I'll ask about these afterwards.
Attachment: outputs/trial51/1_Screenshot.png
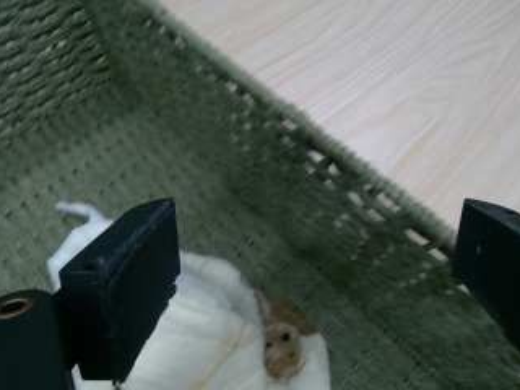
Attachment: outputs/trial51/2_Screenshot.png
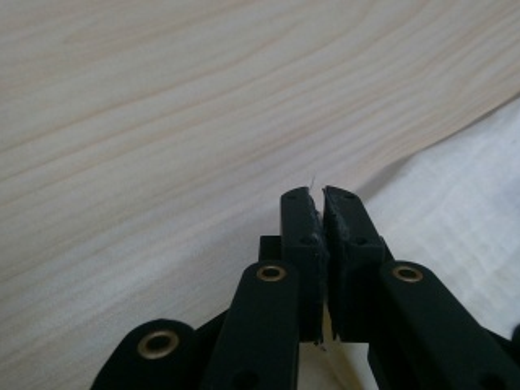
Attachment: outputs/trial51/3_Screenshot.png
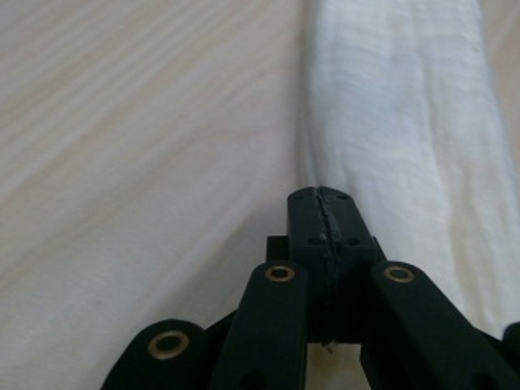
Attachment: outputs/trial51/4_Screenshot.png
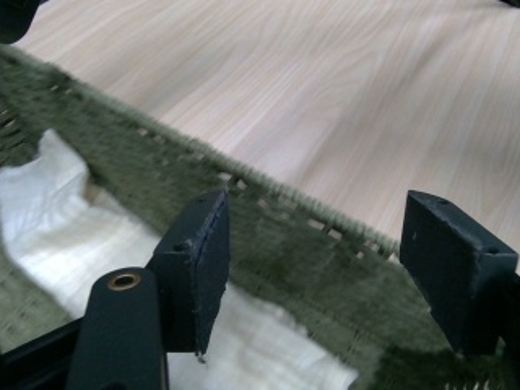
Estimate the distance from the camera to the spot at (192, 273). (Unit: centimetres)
7.3 cm
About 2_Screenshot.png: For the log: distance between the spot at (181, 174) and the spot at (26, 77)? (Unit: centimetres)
9.1 cm
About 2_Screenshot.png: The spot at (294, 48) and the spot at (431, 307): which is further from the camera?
The spot at (294, 48)
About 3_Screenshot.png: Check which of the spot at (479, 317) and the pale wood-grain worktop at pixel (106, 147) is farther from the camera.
The pale wood-grain worktop at pixel (106, 147)
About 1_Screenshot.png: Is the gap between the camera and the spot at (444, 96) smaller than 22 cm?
No
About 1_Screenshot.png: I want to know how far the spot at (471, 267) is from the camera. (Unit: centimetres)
8.6 cm
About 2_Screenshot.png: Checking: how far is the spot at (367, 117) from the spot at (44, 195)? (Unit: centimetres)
13.9 cm
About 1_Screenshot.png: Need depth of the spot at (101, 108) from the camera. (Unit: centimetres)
29.8 cm
